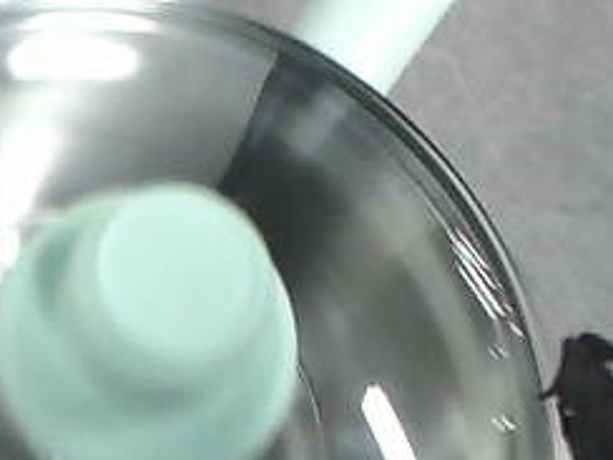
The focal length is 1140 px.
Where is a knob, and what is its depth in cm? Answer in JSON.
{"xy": [144, 340], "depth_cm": 16.1}
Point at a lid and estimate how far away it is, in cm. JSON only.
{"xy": [91, 355], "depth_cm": 16.7}
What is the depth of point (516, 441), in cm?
21.0
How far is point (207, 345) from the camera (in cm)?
16.4
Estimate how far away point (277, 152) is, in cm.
23.6
